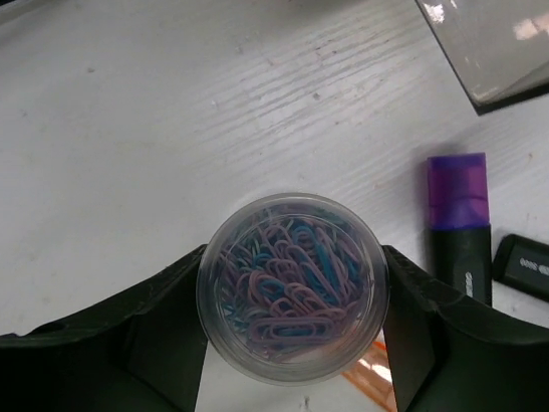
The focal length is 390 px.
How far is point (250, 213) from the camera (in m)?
0.129
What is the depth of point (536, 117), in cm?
18.5
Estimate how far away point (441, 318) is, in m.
0.078
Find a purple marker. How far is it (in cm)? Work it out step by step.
Position in the image: (459, 197)
Edge pixels: (430, 231), (490, 229)
Apparent span = √((490 - 430)² + (231 - 229)²) = 60 px
True span ≈ 2.6 cm
Depth = focal length × true span / apparent span = 390 × 2.6 / 60 = 16.9 cm
